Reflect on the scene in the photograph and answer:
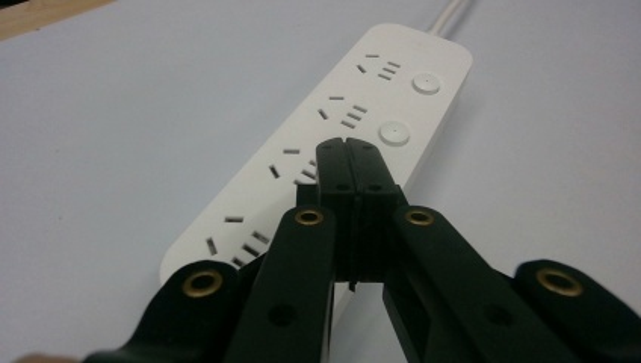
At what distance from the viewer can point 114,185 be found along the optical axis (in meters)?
0.19

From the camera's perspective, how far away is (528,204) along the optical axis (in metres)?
0.17

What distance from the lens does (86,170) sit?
0.19m

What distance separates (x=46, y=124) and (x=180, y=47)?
108 mm

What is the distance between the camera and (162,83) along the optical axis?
0.23 m

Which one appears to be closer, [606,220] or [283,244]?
[283,244]

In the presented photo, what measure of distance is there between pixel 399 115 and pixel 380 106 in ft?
0.04

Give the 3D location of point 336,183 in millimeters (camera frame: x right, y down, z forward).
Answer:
(4, 1, 89)

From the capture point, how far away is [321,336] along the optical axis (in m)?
0.05

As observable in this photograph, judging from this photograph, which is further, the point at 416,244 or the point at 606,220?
the point at 606,220

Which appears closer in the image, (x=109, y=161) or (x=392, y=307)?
(x=392, y=307)

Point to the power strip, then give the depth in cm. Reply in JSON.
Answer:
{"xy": [250, 200], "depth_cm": 14.2}

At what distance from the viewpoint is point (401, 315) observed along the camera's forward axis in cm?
7.5

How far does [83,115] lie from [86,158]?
0.131ft

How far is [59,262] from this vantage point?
0.530ft

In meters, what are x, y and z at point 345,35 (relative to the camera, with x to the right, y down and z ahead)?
(0.020, -0.117, 0.262)

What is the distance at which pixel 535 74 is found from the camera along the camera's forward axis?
0.765ft
